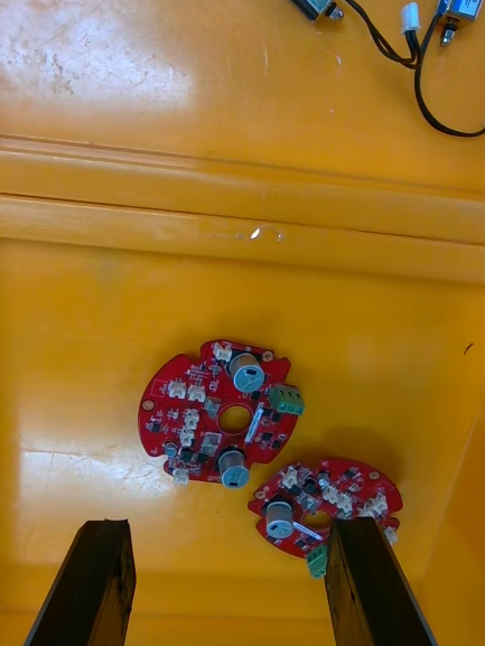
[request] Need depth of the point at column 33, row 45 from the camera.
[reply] From the viewpoint of this photo, the point at column 33, row 45 is 0.191 m away.
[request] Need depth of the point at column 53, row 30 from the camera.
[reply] From the viewpoint of this photo, the point at column 53, row 30 is 0.190 m away.
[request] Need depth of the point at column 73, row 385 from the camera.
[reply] From the viewpoint of this photo, the point at column 73, row 385 is 0.243 m away.
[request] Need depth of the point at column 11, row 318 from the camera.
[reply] From the viewpoint of this photo, the point at column 11, row 318 is 0.227 m away.
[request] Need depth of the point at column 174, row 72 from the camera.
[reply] From the viewpoint of this photo, the point at column 174, row 72 is 0.199 m away.
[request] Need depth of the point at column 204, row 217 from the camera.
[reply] From the viewpoint of this photo, the point at column 204, row 217 is 0.159 m away.
